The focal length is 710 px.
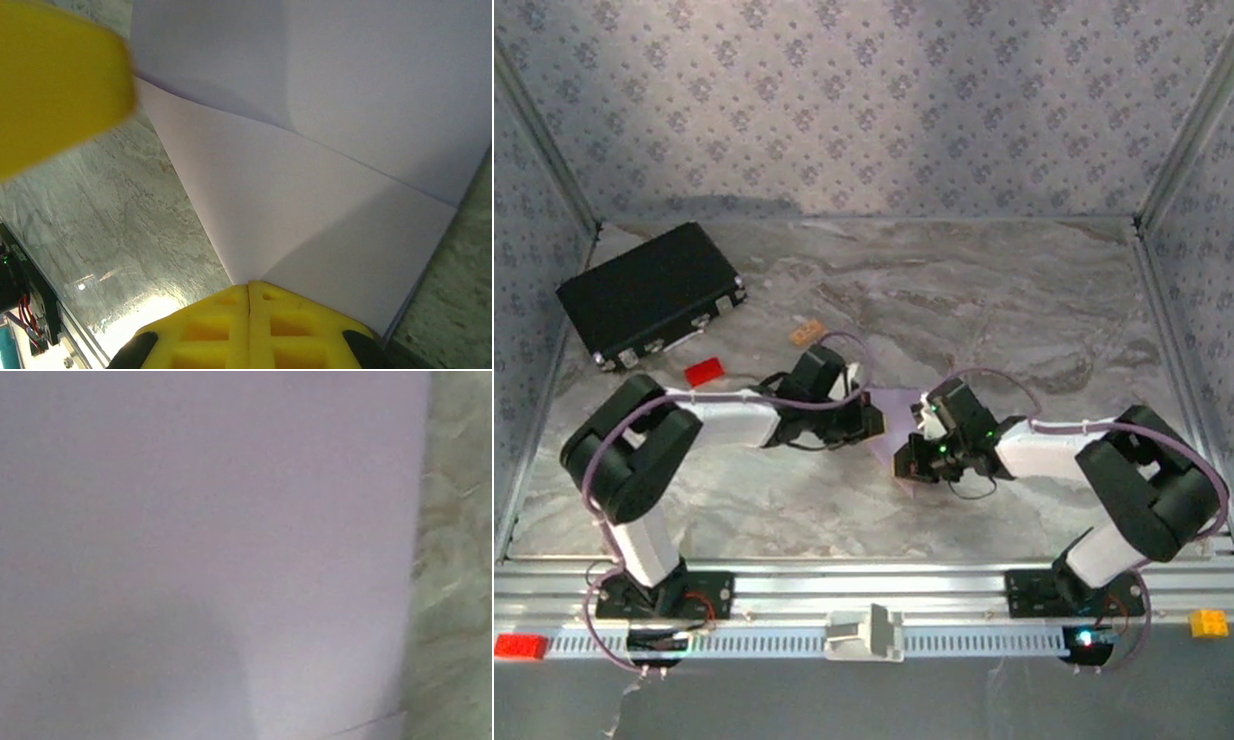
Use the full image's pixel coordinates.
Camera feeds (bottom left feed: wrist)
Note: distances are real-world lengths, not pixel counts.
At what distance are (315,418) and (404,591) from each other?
0.046 meters

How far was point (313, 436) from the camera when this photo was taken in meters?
0.121

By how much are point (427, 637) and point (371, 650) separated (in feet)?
0.068

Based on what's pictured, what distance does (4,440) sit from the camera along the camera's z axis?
86 millimetres

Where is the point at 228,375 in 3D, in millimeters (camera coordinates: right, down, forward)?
(-2, -27, 106)

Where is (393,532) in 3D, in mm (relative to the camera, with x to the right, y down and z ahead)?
(30, -5, 141)

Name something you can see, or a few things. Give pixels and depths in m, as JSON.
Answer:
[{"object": "paper", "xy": [118, 484], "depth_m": 0.097}]

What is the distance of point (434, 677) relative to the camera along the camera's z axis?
0.536 feet

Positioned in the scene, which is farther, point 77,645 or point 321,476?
point 321,476

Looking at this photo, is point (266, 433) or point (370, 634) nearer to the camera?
point (266, 433)

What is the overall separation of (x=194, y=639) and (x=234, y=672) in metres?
0.011

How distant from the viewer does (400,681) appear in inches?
6.02

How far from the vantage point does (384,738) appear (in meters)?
0.153

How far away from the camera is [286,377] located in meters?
0.114

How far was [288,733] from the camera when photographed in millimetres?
130

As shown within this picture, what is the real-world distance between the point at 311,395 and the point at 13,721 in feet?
0.224

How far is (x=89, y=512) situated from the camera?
9.5 centimetres
